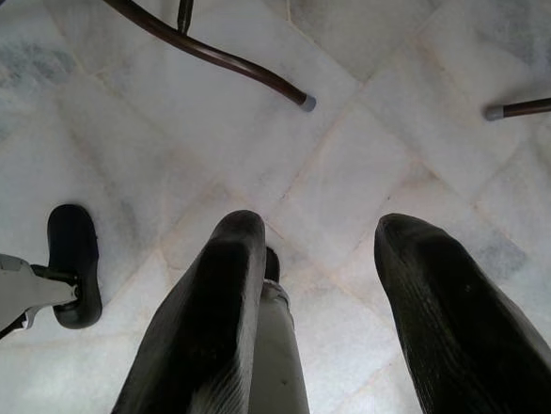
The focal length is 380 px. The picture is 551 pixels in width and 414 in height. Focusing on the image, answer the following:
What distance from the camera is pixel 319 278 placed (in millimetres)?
646

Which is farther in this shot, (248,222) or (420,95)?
(420,95)

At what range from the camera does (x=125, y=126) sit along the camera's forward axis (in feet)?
2.124

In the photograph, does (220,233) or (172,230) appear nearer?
(220,233)

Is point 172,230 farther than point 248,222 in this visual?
Yes

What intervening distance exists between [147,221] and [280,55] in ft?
1.205

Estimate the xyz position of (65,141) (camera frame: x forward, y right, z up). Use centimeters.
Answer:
(64.4, -35.5, 11.0)

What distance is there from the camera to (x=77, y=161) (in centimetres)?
64.3

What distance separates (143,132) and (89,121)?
0.302 feet

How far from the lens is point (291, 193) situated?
0.651 metres

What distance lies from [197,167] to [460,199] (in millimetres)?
459

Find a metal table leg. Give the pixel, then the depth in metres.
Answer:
(200,46), 0.521 metres

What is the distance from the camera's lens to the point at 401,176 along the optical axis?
657 millimetres

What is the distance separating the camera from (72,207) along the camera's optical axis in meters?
0.634

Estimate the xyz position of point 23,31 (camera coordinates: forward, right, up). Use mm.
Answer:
(649, -430, 300)

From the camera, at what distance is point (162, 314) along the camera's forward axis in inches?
2.80

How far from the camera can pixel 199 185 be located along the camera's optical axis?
647mm

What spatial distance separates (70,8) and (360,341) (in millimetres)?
756
